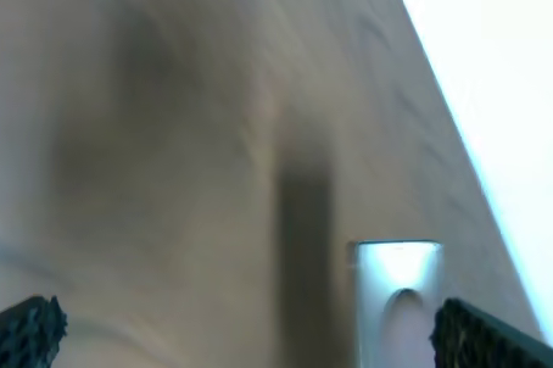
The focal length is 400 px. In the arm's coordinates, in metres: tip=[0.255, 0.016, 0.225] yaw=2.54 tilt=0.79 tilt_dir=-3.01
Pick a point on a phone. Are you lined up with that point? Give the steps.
Phone: at (394, 308)
Where the gripper would land, going straight down: (50, 235)
Gap right in the picture ≈ 0.148 m
Gap up in the picture ≈ -0.034 m
Picture right, in the arm's axes = (cos(yaw), sin(yaw)) = (cos(2.54), sin(2.54)) = (-0.824, 0.566)
Picture up, in the arm's axes = (-sin(yaw), cos(yaw)) = (-0.566, -0.824)
Move = gap right × picture right + gap up × picture up = 0.148 × (-0.824, 0.566) + (-0.034) × (-0.566, -0.824) = (-0.103, 0.112) m
Goal = tip + move = (0.255, 0.016) + (-0.103, 0.112) = (0.152, 0.128) m
Distance to move = √((-0.103)² + 0.112²) = 0.152 m
Lined up (within 0.02 m)? 0.152 ≥ 0.02, so no
